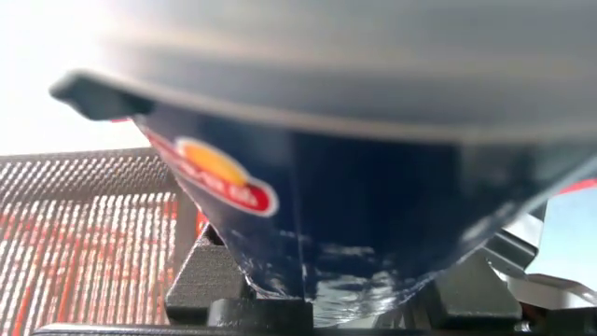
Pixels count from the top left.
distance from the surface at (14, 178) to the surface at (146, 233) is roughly 171 mm
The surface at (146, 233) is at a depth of 415 mm.
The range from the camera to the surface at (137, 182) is 420 mm.
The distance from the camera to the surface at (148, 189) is 430 mm.
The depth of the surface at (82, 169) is 392 mm.
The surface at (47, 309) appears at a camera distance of 356 mm.
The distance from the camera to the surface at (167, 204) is 430 mm.
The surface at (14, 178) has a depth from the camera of 384 mm.
